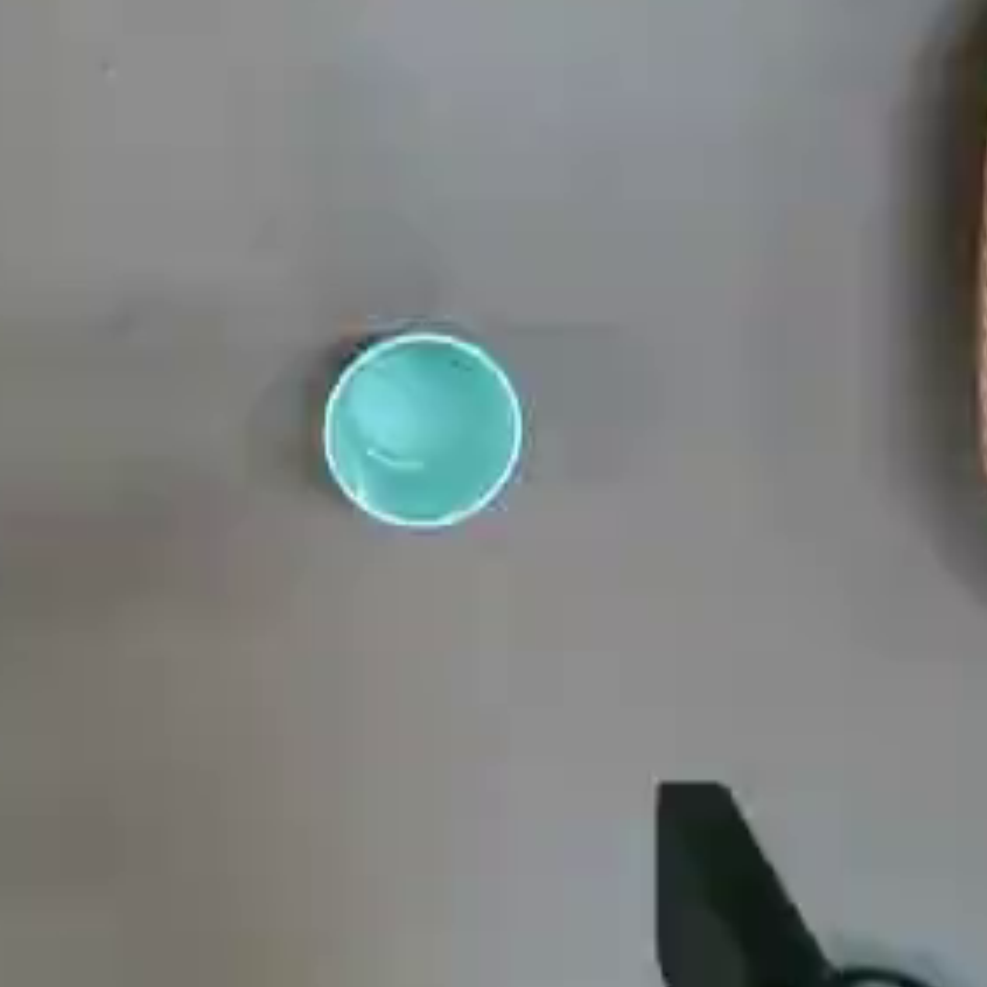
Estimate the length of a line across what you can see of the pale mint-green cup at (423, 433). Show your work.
Actual size ~ 8.2 cm
Edge pixels: (423, 334), (423, 526)
Size in pixels = 526 - 334 = 192 px
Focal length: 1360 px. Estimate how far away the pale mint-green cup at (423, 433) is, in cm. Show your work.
Depth = focal length * actual size / size in pixels = 1360 * 8.2 / 192 = 58.1 cm
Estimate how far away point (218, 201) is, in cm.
60.0
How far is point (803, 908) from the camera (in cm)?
64.6
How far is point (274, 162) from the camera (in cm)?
59.9
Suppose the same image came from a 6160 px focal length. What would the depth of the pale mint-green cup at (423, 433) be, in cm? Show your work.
Depth = focal length * actual size / size in pixels = 6160 * 8.2 / 192 = 263.1 cm
